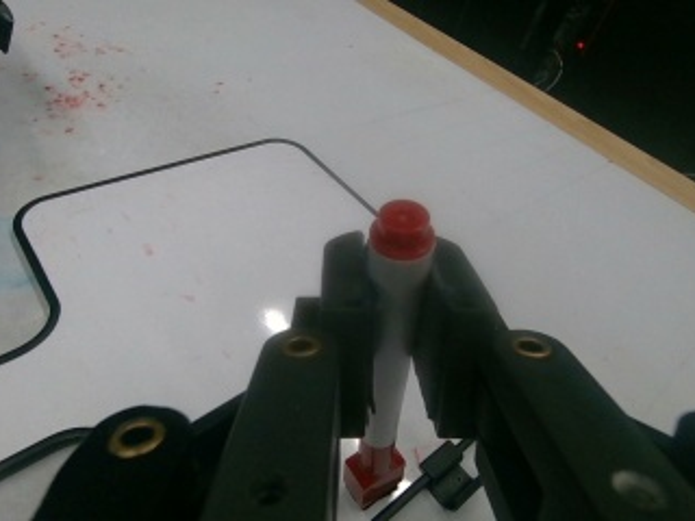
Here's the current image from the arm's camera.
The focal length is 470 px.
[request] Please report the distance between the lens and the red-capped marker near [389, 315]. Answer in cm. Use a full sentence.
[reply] Along the camera's viewing axis, the red-capped marker near [389, 315] is 9.0 cm out.
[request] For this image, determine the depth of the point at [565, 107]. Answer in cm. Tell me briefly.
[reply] The depth of the point at [565, 107] is 47.4 cm.
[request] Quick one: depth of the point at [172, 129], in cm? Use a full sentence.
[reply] The camera is separated from the point at [172, 129] by 29.0 cm.
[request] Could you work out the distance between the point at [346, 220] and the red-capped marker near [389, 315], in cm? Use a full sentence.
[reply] Measured in 3D, the distance from the point at [346, 220] to the red-capped marker near [389, 315] is 16.9 cm.
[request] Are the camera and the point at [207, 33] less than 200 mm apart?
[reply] No.
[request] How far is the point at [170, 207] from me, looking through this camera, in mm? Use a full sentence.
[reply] Measured from the camera, the point at [170, 207] is 237 mm away.
